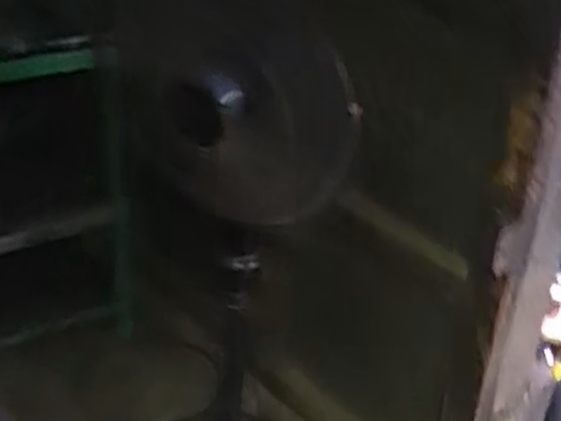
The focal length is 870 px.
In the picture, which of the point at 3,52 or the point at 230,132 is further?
the point at 3,52

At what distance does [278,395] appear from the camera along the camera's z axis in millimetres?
2070

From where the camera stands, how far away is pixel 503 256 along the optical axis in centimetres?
133.2

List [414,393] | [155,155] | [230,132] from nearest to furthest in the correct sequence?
[230,132] → [155,155] → [414,393]

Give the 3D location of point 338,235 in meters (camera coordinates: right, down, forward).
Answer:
(0.109, 0.048, 1.623)

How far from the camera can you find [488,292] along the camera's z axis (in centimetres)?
140.8

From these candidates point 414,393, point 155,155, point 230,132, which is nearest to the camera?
point 230,132

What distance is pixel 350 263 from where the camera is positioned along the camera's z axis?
164.6cm

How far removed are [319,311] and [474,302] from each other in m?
0.407

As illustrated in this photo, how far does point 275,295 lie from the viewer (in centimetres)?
179.9

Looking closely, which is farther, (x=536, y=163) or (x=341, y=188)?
(x=341, y=188)

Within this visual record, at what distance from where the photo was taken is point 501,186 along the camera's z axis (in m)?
1.319

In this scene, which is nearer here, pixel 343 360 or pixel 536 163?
pixel 536 163

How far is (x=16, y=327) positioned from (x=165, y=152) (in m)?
0.779

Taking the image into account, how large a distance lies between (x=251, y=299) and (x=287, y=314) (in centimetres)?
8.3

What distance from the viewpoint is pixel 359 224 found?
1577 millimetres

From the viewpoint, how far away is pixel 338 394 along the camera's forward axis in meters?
1.879

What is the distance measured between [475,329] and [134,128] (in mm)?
683

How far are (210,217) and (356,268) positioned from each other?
0.390 metres

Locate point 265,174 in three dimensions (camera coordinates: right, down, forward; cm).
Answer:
(-2.2, -5.3, 129.7)

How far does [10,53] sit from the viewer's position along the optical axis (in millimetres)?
1840

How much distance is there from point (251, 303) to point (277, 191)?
58.7 centimetres

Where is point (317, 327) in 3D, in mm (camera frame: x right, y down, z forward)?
(77, 247, 1816)
